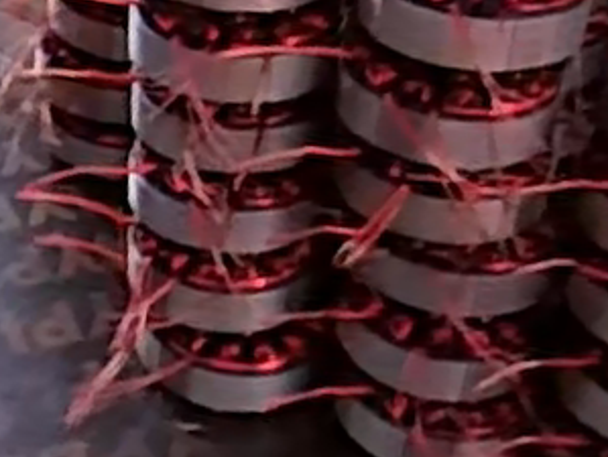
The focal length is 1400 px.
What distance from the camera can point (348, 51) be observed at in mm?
546

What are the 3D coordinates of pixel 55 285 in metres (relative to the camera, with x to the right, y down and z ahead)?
(-0.124, 0.028, 0.690)

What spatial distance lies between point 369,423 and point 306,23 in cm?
18.6

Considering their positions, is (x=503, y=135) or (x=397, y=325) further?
(x=397, y=325)

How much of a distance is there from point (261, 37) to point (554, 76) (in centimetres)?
11.2

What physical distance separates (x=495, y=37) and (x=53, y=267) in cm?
29.2

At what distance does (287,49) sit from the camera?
1.771 ft

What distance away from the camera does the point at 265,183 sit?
0.593m

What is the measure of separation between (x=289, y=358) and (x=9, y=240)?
17.8cm

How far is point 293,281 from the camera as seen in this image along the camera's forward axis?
0.616 meters

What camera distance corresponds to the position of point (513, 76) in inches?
20.41

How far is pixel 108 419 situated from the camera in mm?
624

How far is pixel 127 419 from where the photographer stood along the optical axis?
62.3 centimetres

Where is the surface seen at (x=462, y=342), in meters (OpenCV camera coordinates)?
(0.064, 0.046, 0.578)

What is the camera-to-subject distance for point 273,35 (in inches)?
21.29

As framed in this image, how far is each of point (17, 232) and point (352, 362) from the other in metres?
0.209

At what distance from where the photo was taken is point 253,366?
62.3cm

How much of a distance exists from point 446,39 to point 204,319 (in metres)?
0.175

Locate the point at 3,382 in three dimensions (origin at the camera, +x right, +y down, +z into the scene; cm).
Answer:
(-13.8, 7.1, 63.4)
